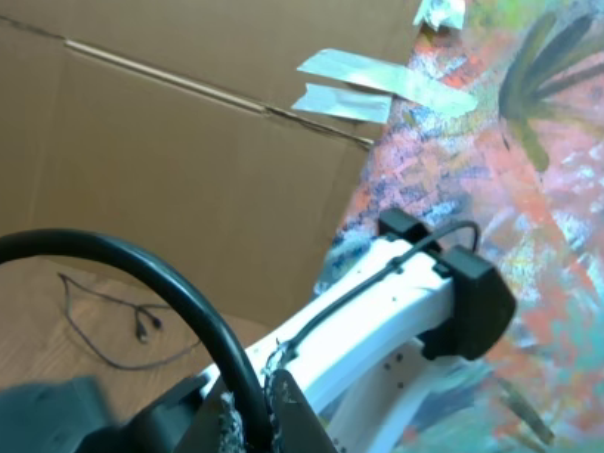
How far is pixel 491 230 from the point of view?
1.000m

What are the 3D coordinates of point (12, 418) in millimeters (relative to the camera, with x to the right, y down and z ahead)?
(-135, 90, 213)

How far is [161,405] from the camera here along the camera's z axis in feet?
0.982

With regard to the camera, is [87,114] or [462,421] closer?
[87,114]

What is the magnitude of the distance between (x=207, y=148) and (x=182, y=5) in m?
0.252

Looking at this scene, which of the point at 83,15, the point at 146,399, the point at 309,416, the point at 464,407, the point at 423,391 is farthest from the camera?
the point at 464,407

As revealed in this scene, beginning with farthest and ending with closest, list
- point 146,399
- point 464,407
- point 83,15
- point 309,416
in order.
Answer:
point 464,407
point 83,15
point 146,399
point 309,416

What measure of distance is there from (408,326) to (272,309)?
70.5cm

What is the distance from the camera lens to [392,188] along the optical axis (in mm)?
954

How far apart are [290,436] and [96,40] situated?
2.974ft

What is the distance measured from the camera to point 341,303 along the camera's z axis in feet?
1.097

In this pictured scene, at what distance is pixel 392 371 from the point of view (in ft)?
1.347

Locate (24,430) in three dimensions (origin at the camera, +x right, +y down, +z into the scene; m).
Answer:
(-0.127, 0.093, 0.209)

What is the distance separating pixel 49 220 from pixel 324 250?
1.832ft

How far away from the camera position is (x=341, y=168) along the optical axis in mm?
925

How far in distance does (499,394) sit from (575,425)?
21.3 centimetres

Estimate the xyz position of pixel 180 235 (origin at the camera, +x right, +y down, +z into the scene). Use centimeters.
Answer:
(-24.5, 1.8, 95.3)

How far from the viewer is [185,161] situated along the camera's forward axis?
0.900 meters

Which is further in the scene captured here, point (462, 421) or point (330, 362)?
point (462, 421)

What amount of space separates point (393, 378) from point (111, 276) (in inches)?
29.64

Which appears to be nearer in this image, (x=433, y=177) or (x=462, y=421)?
(x=433, y=177)

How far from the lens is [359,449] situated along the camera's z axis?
42.5cm

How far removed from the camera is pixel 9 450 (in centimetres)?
20.1
